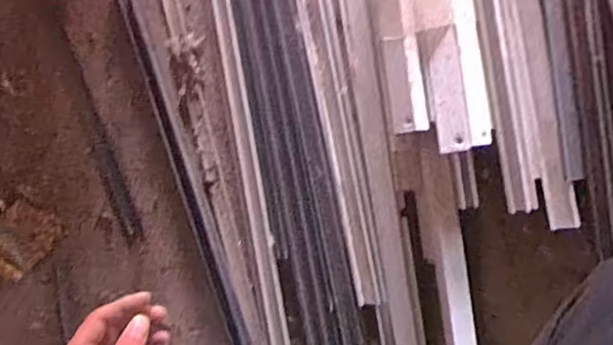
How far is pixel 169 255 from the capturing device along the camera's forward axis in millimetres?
758

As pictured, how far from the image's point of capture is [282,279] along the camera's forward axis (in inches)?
29.23

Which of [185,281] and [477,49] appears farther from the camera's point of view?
[185,281]

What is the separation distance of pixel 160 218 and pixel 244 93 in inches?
7.46

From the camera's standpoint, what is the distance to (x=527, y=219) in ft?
2.49

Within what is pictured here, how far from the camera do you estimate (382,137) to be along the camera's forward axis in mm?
725

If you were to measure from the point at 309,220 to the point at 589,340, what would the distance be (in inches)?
13.35

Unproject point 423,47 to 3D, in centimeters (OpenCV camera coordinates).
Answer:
(11.9, -12.7, 62.1)

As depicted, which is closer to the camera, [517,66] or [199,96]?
[517,66]

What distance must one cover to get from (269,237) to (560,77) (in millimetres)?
367

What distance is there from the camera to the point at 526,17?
65.3 cm

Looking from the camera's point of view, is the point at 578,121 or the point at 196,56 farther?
the point at 196,56

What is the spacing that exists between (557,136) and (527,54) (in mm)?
93

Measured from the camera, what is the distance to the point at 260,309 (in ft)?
2.46

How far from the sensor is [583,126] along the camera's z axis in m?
0.65

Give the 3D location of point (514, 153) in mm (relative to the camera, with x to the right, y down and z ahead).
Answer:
(218, -19, 644)

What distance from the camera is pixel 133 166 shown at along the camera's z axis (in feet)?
2.47

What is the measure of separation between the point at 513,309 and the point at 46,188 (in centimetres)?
59.7

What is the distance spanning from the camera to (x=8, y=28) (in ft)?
2.44

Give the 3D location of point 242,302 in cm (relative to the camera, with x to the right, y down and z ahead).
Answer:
(-7.8, 15.9, 74.4)

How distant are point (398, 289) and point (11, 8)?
1.902 feet
